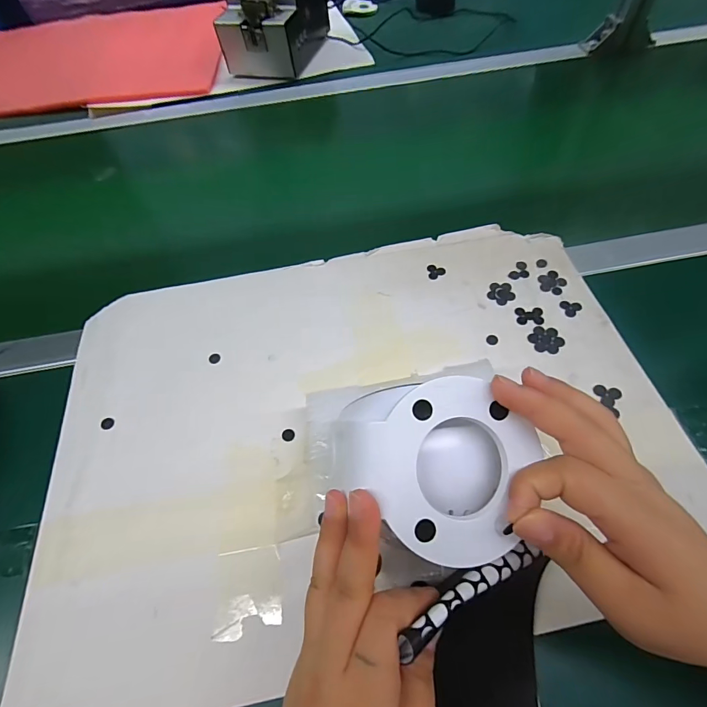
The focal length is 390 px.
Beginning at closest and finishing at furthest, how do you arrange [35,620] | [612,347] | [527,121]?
[35,620] < [612,347] < [527,121]

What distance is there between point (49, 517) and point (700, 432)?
0.50m

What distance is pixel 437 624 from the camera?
0.550 ft

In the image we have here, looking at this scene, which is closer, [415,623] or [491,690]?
[415,623]

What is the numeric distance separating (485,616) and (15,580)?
32.5 centimetres

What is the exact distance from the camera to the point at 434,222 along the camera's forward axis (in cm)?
129.1

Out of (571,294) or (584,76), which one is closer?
(571,294)

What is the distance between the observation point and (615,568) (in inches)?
6.37

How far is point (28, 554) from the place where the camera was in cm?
29.7

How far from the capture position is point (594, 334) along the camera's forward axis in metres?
0.35

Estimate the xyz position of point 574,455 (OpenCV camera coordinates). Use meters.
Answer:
(0.101, 0.047, 0.180)

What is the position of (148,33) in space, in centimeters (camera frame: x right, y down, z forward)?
(-41.2, -64.2, 79.1)

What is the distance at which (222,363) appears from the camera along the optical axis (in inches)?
14.58

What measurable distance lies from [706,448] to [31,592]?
500mm

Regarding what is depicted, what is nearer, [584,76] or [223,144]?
[584,76]

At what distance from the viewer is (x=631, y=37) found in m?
0.63

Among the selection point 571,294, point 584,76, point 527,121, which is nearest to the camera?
point 571,294

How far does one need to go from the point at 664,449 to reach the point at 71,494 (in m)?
0.46

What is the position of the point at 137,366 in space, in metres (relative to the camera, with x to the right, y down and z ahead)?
(-0.200, 0.012, 0.369)

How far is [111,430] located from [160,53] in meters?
0.85

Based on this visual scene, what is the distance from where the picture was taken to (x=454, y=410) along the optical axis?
7.53 inches

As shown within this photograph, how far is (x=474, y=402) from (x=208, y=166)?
4.372 feet

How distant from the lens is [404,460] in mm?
183
